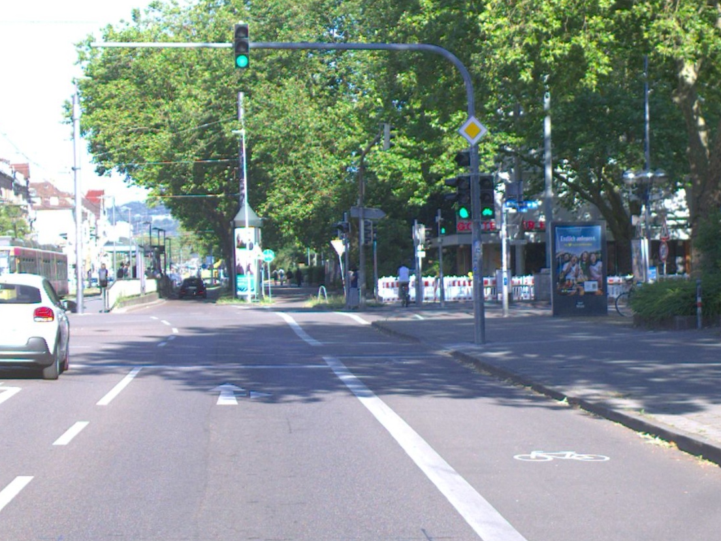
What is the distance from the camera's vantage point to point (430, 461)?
19180mm

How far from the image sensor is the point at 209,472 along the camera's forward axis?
1801cm

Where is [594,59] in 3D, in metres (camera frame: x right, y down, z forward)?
(6.28, -5.64, 60.08)

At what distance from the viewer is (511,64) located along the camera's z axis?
55.3m

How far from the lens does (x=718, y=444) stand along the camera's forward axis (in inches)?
769

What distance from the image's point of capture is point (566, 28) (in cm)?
5316

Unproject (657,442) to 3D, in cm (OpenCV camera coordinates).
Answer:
(283, 163, 2130)

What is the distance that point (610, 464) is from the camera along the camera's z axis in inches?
750

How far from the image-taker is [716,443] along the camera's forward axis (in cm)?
1962

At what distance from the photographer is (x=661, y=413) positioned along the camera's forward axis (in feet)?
78.2

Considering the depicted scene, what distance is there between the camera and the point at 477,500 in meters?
16.0
